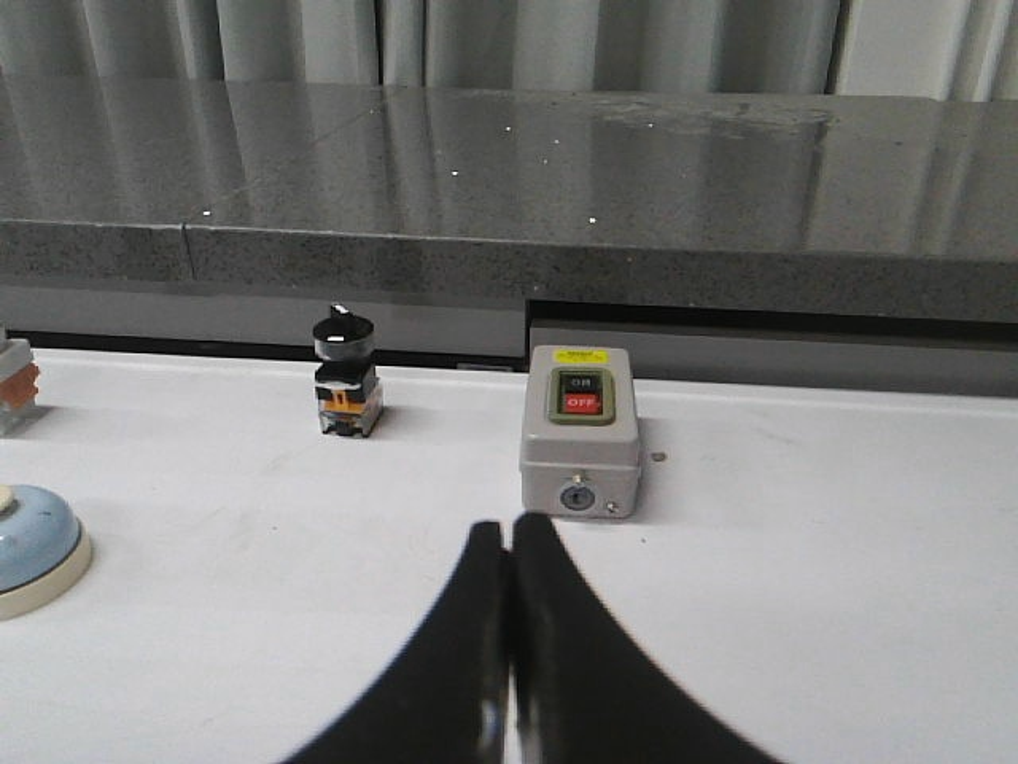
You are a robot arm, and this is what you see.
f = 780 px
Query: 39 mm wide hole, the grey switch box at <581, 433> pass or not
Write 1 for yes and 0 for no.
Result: 0
